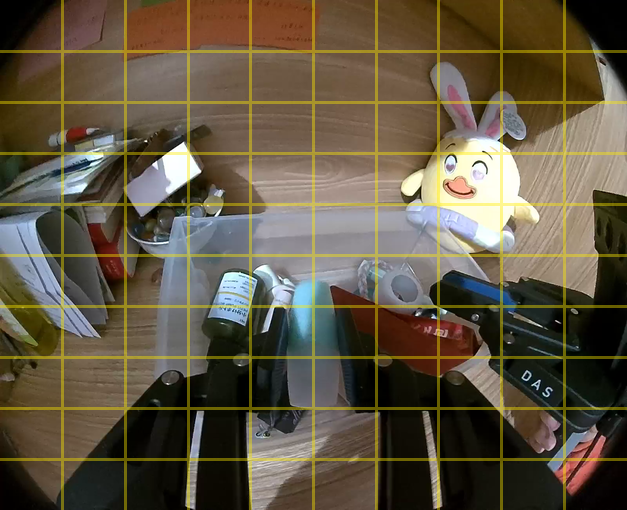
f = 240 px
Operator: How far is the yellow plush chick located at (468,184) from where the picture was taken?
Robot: 254 mm.
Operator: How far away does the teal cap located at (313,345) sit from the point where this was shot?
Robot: 107 mm.
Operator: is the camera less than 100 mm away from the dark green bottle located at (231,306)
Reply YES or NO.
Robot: NO.
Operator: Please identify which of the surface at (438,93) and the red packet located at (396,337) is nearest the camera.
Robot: The red packet located at (396,337).
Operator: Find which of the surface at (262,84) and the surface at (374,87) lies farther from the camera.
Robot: The surface at (374,87).
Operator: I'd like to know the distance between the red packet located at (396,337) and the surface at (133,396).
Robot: 214 mm.
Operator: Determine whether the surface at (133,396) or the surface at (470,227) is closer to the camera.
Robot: The surface at (133,396).
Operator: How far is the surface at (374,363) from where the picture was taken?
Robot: 78 mm.
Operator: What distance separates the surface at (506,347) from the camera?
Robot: 82 mm.
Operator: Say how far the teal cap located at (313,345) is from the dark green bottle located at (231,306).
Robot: 77 mm.
